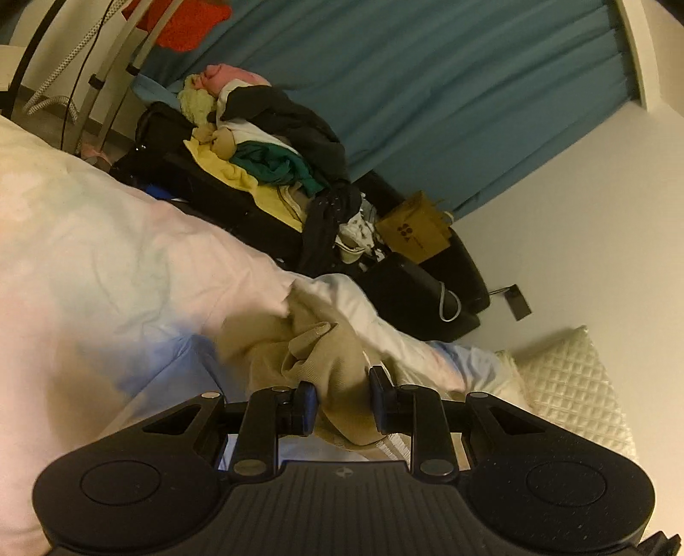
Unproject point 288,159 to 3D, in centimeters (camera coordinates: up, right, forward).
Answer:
(40.8, -16.8, 88.7)

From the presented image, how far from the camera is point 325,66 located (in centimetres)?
101.6

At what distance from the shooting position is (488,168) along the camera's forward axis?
1.487 meters

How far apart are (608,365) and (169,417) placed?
4.727ft

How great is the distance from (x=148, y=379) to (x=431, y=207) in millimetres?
1455

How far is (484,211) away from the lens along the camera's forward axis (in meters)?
1.663

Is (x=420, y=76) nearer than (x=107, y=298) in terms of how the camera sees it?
No

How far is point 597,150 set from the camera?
121.3cm

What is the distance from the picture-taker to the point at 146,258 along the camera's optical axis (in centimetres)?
32.4

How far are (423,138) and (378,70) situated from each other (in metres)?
0.396

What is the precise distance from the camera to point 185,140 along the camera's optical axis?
30.83 inches

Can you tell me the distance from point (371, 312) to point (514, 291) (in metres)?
1.084

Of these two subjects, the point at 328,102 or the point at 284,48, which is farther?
the point at 328,102

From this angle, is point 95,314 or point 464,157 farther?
point 464,157

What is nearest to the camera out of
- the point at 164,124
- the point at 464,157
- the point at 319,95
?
the point at 164,124

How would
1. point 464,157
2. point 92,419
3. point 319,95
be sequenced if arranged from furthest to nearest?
point 464,157 > point 319,95 > point 92,419

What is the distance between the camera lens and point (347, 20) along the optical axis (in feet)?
2.851

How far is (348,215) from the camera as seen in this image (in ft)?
3.619

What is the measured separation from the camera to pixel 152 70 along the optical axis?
2.546 ft

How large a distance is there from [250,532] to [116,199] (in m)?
0.426

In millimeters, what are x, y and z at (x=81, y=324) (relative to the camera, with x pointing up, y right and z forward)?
(-27, -253, 230)

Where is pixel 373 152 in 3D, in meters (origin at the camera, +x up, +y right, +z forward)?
(0.650, 0.129, 1.344)

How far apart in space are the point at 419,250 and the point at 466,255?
0.272m
